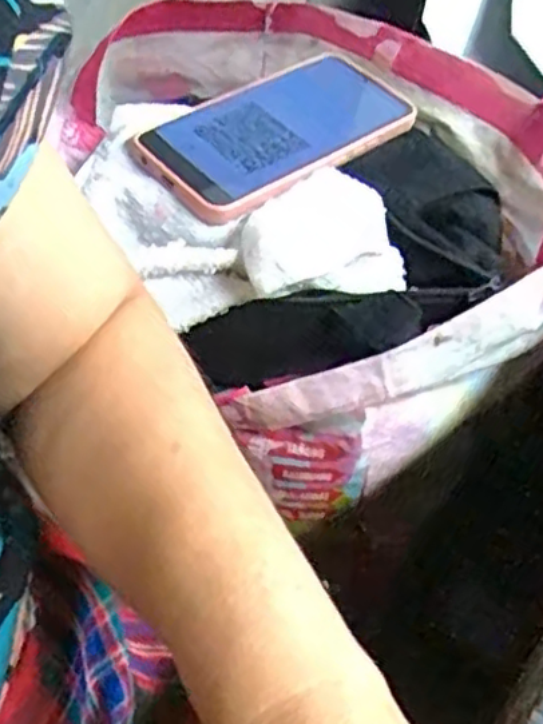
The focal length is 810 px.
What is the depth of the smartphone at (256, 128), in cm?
46.6
